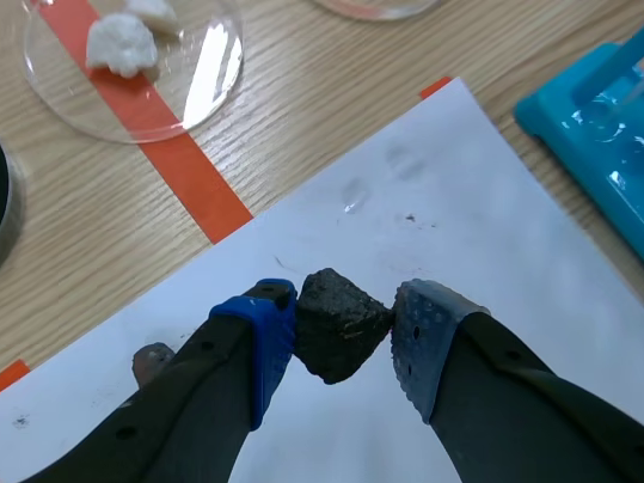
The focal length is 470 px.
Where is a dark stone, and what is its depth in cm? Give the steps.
Pixel: (342, 323)
Edges: (304, 363), (359, 289)
Apparent size = sqrt((359 - 304)^2 + (363 - 289)^2) = 92 px
Actual size ≈ 2.9 cm
Distance = focal length * actual size / apparent size = 470 * 2.9 / 92 = 14.8 cm
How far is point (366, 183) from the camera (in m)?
0.199
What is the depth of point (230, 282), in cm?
18.3
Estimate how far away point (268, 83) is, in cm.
20.3
